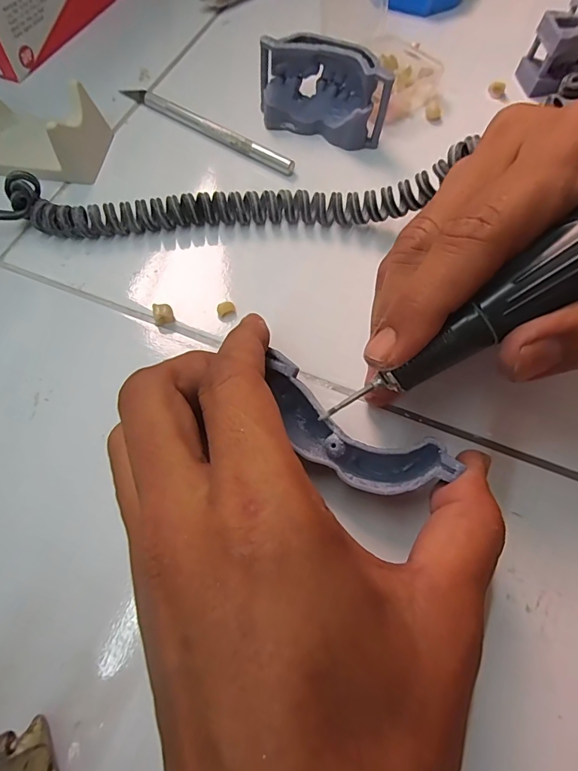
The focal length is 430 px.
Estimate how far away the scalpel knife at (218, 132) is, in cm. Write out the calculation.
Edges: (126, 89), (294, 170)
True span across the line of sight ≈ 11.6 cm
Apparent span = √((294 − 126)² + (170 − 89)²) = 187 px
Depth = focal length × true span / apparent span = 430 × 11.6 / 187 = 26.7 cm
